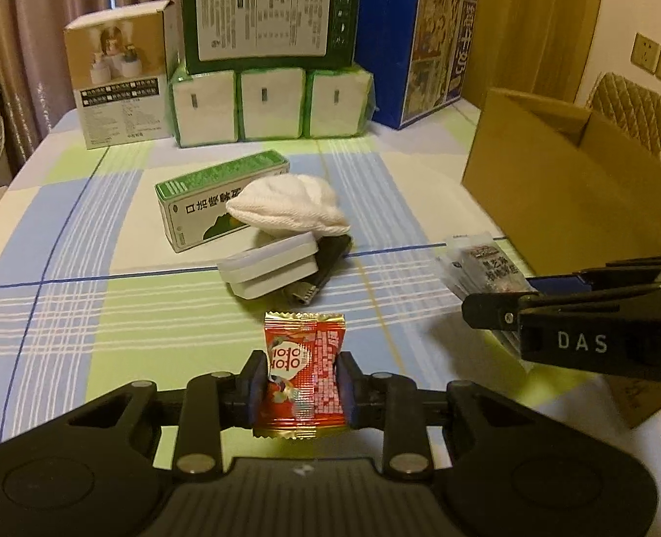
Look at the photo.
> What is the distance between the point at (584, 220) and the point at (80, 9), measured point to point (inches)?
roughly 60.1 in
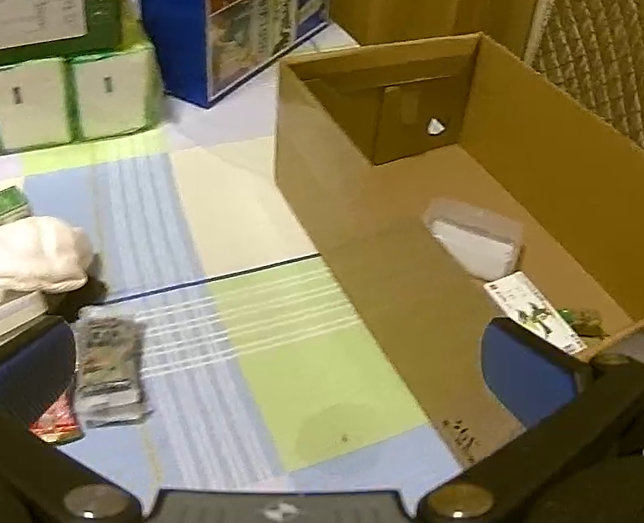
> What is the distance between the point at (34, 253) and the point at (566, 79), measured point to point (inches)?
roughly 34.4 in
